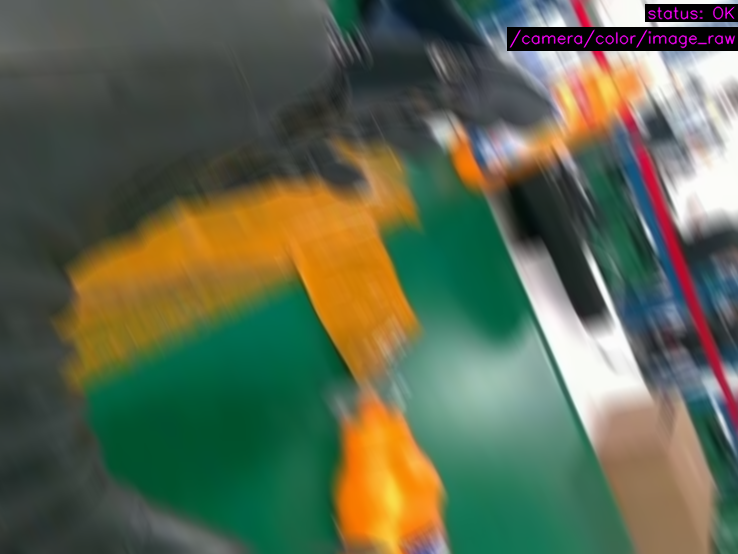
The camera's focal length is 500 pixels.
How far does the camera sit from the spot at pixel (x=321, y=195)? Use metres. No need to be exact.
0.48 m
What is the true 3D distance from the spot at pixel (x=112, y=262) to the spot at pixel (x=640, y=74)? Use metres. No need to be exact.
0.59 m
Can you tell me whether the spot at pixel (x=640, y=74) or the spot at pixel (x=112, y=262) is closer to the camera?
the spot at pixel (x=112, y=262)
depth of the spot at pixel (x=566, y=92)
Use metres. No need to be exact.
0.60 m
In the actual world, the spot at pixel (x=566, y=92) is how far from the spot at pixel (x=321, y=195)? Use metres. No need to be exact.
0.35 m
